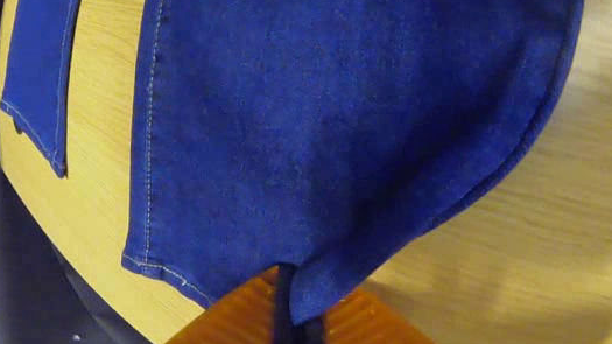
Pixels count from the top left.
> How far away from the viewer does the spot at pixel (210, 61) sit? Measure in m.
It's about 0.135 meters away.
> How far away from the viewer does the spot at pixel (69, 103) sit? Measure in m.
It's about 0.234 meters away.
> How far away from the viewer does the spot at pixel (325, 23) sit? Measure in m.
It's about 0.105 meters away.
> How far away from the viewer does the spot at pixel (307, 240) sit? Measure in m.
It's about 0.130 meters away.
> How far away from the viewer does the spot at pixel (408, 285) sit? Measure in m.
It's about 0.123 meters away.
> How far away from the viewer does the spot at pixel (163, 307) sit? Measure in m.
It's about 0.231 meters away.
